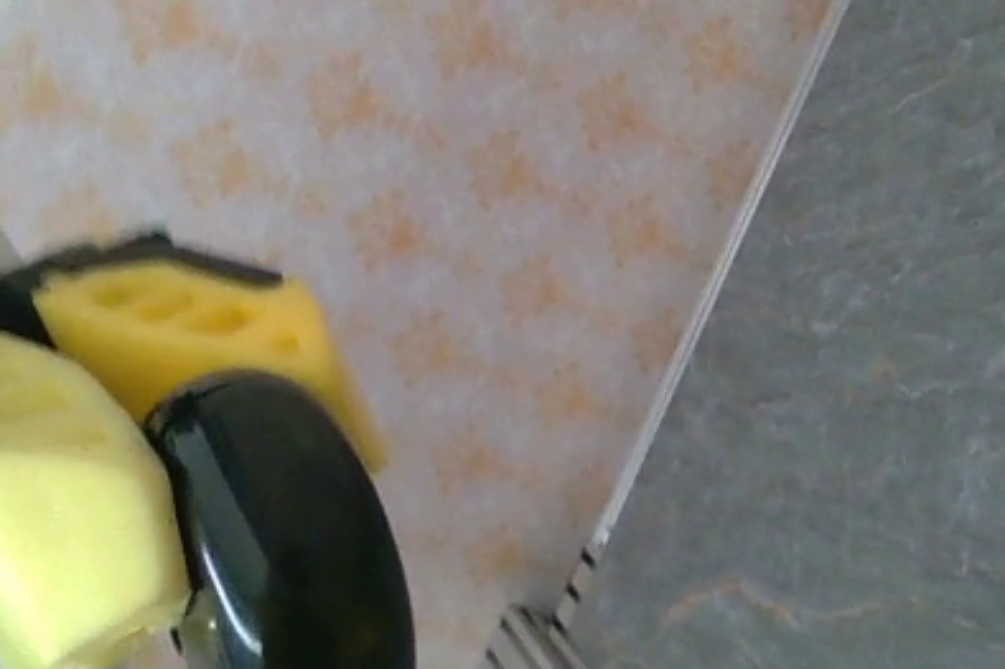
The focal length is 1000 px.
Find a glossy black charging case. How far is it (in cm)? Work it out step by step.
Location: (286, 586)
Endpoints: (194, 594), (397, 559)
Size in the image = √((397 - 194)² + (594 - 559)²) = 206 px
Real size ≈ 2.1 cm
Depth = focal length · real size / size in the image = 1000 · 2.1 / 206 = 10.2 cm
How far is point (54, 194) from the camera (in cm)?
61.5
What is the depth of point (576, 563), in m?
0.802
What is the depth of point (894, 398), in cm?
54.4
